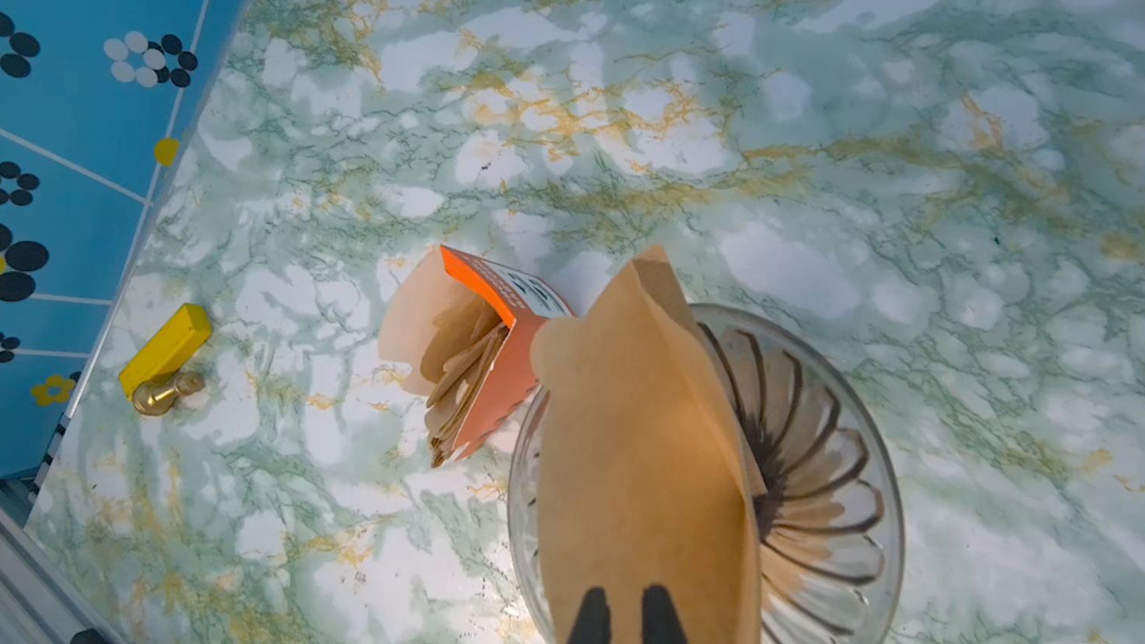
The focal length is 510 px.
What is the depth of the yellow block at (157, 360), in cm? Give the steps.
Physical size: about 9.7 cm
Opposite edges: (125, 394), (204, 312)
Size in the image = sqrt((204 - 125)^2 + (394 - 312)^2) = 114 px
Depth = focal length * physical size / size in the image = 510 * 9.7 / 114 = 43.4 cm
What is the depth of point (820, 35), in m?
0.325
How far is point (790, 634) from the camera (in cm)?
14.2
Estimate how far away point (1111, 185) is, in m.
0.270
